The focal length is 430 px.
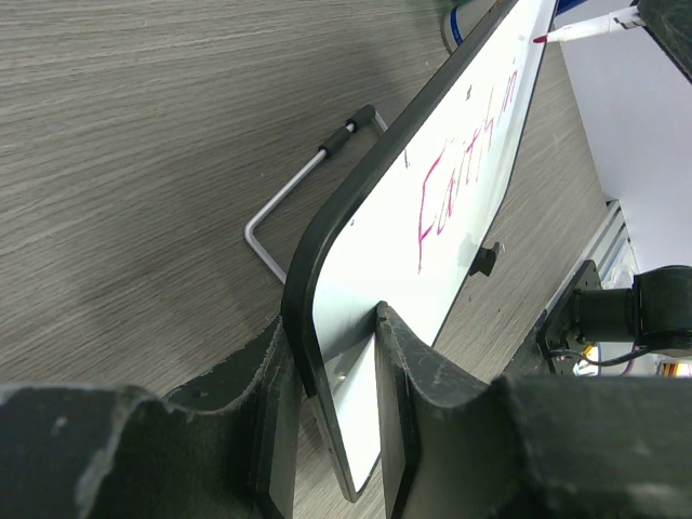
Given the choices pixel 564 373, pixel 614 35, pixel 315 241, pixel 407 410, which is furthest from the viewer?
pixel 614 35

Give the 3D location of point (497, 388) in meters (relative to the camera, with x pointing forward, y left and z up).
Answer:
(0.037, -0.013, -0.011)

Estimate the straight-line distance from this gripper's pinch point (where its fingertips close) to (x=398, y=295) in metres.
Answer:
0.03

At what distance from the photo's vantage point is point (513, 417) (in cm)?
3.4

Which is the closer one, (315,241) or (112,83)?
(315,241)

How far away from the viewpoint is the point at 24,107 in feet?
0.58

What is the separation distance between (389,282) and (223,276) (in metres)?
0.11

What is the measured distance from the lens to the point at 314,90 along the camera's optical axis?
11.32 inches

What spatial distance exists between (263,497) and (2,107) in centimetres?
19.2

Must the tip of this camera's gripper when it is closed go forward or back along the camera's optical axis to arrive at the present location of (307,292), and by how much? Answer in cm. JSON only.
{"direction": "back", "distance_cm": 5.5}

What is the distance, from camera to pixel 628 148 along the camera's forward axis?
0.65 m

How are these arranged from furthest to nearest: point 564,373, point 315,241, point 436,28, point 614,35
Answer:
point 614,35
point 564,373
point 436,28
point 315,241

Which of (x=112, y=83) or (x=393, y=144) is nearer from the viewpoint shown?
(x=393, y=144)

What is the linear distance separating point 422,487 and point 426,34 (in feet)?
1.35

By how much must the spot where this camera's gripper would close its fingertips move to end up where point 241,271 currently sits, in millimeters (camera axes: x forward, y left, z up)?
(85, 55, 13)

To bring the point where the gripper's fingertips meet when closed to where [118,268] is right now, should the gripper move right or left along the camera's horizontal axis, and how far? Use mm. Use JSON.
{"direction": "left", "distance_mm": 101}

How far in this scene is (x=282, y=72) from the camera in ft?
0.89

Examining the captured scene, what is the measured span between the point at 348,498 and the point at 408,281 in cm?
12.6

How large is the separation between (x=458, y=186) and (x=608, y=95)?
0.59 metres

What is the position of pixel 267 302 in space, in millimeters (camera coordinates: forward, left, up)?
(242, 45, -23)

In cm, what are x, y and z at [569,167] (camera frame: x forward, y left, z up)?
(59.1, -31.2, 13.3)

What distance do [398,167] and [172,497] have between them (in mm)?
94

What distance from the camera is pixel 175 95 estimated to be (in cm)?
22.2

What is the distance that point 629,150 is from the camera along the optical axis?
649 mm

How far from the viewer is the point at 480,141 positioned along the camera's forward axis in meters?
0.21

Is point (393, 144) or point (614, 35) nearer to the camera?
point (393, 144)

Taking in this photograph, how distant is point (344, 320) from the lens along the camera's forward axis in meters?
0.12
